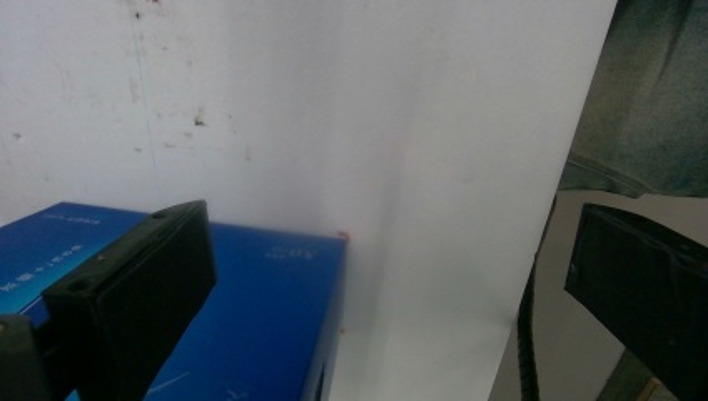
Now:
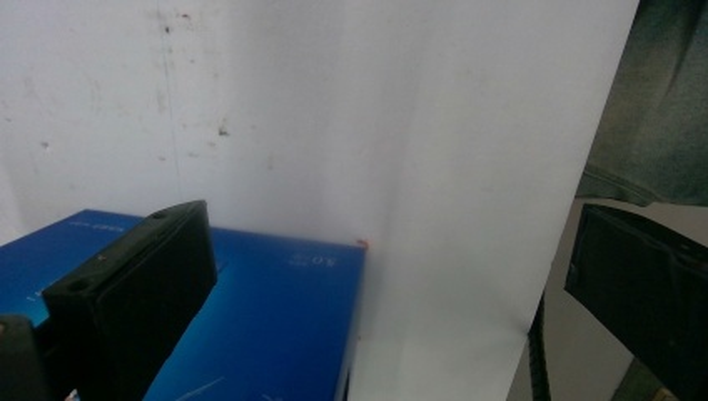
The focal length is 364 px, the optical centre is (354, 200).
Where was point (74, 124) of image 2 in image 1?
[46, 114]
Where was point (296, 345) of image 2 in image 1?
[266, 340]
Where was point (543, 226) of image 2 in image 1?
[527, 218]
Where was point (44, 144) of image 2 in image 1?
[16, 135]
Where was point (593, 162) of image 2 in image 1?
[583, 154]
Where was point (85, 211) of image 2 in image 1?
[62, 204]
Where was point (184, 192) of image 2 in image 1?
[161, 184]
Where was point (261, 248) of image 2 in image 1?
[239, 241]
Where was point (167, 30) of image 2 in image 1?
[138, 16]
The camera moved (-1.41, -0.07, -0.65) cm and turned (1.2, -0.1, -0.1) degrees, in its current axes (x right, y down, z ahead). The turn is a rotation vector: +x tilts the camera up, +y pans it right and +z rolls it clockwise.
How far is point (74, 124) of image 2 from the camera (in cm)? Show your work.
In image 1: (46, 114)
Lens distortion: small
With the camera's turn undone = (46, 114) rotated by (-1.2, 0.1, 0.1) degrees = (49, 122)
Shift in x = 49 − 74 = -25 px
Pixels from centre = 49 − 354 = -305 px
Depth = (focal length × move right − pixels from centre × move ahead) / shift = (364 × (-1.41) − (-305) × (-0.65)) / (-25) = (-513.24 − 198.25) / (-25) = -711.49 / (-25) = 28.5 cm
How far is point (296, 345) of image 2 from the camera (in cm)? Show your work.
In image 1: (266, 340)
Lens distortion: small
With the camera's turn undone = (266, 340) rotated by (-1.2, 0.1, 0.1) degrees = (266, 349)
Shift in x = 266 − 296 = -30 px
Pixels from centre = 266 − 354 = -88 px
Depth = (focal length × move right − pixels from centre × move ahead) / shift = (364 × (-1.41) − (-88) × (-0.65)) / (-30) = (-513.24 − 57.2) / (-30) = -570.44 / (-30) = 19.0 cm
